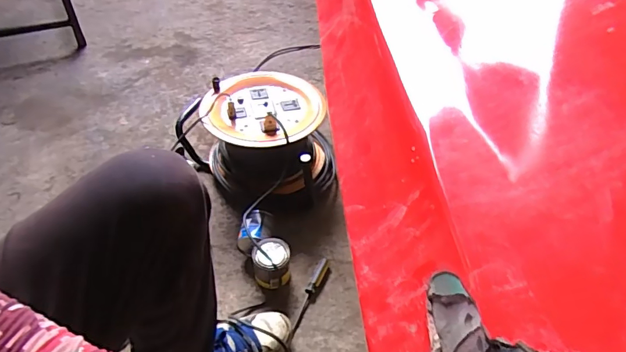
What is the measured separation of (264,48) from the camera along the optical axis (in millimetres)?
1669

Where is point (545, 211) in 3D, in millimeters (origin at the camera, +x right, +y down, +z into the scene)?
(140, 21, 272)

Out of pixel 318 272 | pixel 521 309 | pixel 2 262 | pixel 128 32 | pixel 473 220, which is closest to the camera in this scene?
pixel 521 309

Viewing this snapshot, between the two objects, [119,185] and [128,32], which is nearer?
[119,185]

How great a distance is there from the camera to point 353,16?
22.06 inches

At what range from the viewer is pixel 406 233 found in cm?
33.5

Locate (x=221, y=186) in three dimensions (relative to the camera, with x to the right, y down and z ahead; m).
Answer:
(-0.223, 0.025, 1.098)

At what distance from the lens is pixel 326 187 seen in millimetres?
1102

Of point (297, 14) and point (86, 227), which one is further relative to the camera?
point (297, 14)

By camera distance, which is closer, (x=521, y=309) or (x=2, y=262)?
(x=521, y=309)

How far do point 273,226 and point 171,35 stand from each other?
115.0 cm

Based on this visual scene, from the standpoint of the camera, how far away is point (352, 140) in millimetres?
446

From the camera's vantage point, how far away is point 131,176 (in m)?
0.436

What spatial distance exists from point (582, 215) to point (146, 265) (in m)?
0.382

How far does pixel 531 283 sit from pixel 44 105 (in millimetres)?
1527

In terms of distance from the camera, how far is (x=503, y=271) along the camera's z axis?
263mm

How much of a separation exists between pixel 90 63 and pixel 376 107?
146.0cm

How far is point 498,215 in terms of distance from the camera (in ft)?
0.936

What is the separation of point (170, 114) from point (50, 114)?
0.385 m

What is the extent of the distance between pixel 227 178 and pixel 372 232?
0.763 metres

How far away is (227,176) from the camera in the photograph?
109.0 centimetres

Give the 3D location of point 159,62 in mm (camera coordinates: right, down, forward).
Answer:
(-547, -405, 1607)

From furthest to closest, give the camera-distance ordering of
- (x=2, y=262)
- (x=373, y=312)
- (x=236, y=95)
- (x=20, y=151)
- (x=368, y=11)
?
1. (x=20, y=151)
2. (x=236, y=95)
3. (x=368, y=11)
4. (x=2, y=262)
5. (x=373, y=312)
